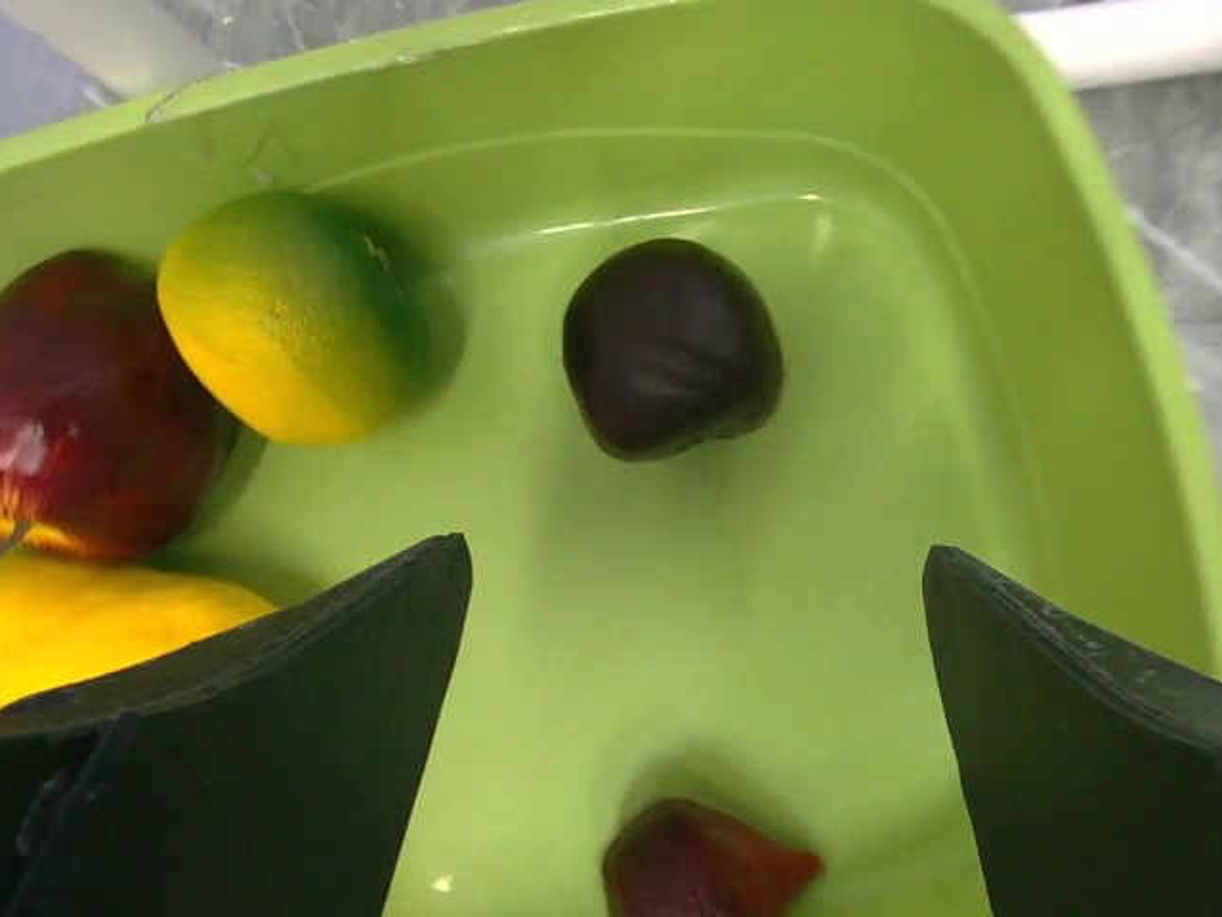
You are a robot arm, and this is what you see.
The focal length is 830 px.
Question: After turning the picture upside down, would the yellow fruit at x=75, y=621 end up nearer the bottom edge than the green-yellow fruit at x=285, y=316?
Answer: no

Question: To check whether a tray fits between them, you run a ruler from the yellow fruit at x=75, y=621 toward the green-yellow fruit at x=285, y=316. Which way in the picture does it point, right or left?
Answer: right

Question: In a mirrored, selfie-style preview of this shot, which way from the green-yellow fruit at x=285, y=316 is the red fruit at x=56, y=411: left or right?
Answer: right

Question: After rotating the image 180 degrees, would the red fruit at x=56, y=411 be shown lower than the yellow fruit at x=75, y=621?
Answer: yes

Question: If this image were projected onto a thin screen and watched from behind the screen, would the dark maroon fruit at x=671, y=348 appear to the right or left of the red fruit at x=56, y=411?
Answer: left

